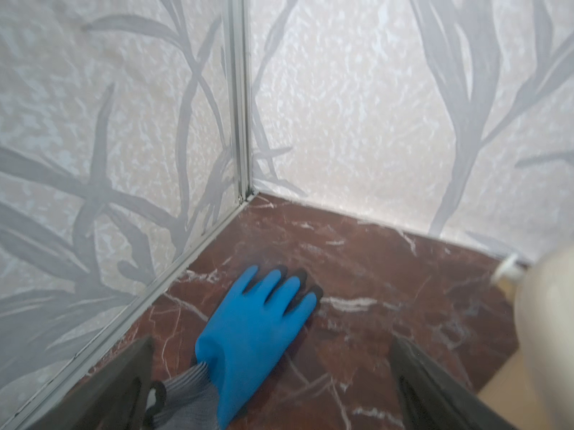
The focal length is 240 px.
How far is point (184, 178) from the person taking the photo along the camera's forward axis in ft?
1.285

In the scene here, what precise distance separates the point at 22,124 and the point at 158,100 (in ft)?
0.495

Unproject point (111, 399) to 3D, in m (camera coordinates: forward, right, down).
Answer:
(0.068, -0.053, 0.052)

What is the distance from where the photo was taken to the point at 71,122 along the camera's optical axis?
0.226 metres

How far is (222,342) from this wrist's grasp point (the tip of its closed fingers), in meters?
0.146

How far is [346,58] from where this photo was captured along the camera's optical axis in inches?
15.08

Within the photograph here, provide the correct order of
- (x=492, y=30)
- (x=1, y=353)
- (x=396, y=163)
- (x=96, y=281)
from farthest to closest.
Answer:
(x=396, y=163) > (x=492, y=30) > (x=96, y=281) > (x=1, y=353)

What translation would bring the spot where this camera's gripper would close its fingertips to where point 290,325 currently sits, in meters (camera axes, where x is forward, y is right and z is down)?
(0.162, 0.010, 0.060)

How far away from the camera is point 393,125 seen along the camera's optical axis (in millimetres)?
406

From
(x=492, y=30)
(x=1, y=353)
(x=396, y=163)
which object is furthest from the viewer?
(x=396, y=163)

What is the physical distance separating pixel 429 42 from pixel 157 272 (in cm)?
51.2

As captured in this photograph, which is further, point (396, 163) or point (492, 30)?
point (396, 163)

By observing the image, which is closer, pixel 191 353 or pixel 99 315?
pixel 191 353

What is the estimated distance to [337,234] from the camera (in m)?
0.420

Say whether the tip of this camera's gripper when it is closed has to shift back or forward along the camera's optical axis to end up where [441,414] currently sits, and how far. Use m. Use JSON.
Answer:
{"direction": "back", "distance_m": 0.026}

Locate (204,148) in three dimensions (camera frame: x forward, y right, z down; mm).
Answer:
(420, -148, -112)

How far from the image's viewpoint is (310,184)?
51.1 centimetres

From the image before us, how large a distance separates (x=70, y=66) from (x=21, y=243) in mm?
166

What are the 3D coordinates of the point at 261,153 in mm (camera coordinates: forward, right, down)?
(513, -56, -123)

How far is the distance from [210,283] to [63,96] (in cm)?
24.7

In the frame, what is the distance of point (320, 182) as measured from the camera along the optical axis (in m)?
0.500

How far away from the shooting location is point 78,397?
0.201ft

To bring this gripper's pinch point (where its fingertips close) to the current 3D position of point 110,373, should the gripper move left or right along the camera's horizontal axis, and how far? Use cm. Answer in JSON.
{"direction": "left", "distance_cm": 4.7}

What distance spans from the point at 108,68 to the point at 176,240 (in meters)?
0.249

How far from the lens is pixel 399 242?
1.369 feet

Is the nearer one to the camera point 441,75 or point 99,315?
point 99,315

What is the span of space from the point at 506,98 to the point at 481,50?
7.0 cm
